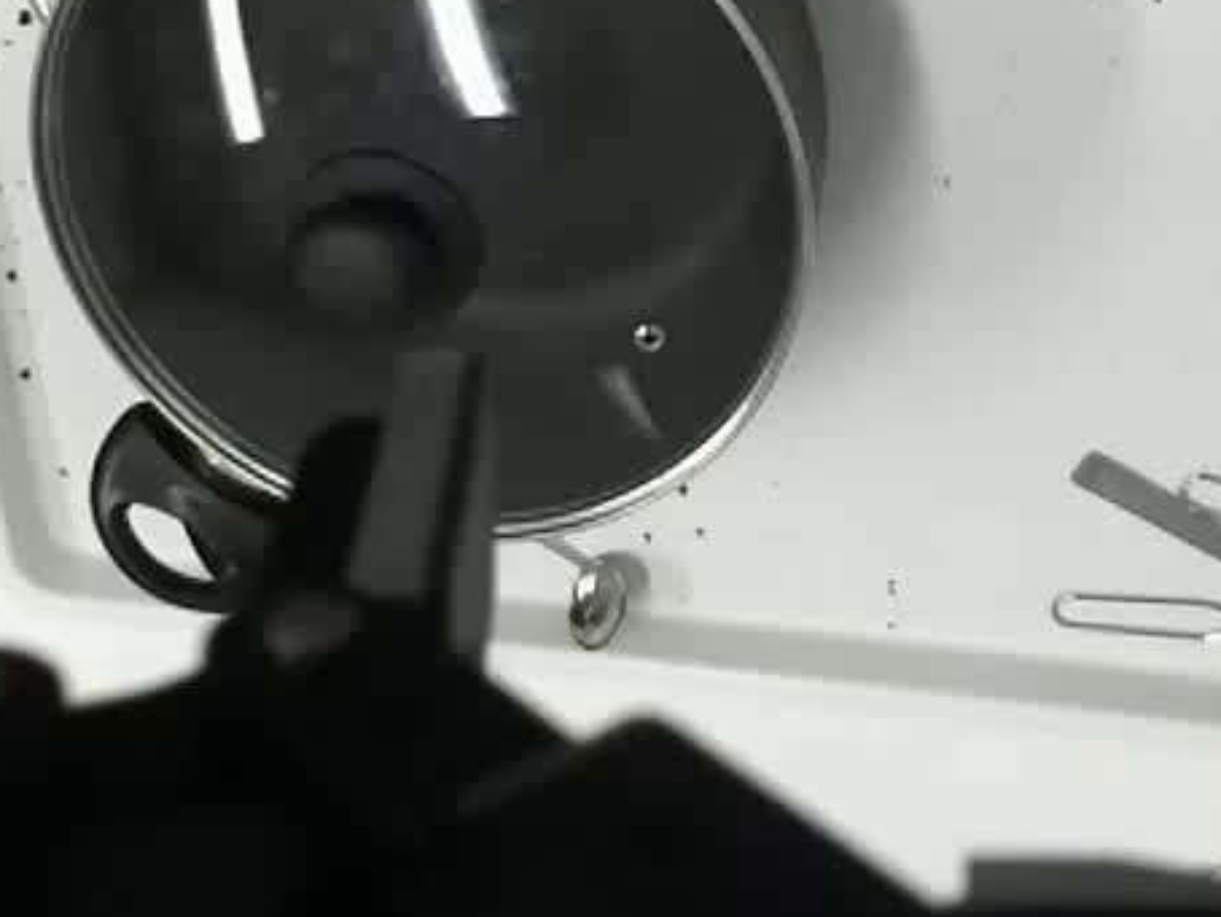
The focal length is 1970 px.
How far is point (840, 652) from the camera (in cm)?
79.2
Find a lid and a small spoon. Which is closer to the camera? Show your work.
Lid: pixel (544, 149), depth ≈ 71.4 cm
Small spoon: pixel (598, 601), depth ≈ 79.8 cm
Compare the depths: 71.4 < 79.8
Closer: lid
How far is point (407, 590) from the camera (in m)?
0.12
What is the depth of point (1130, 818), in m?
0.79
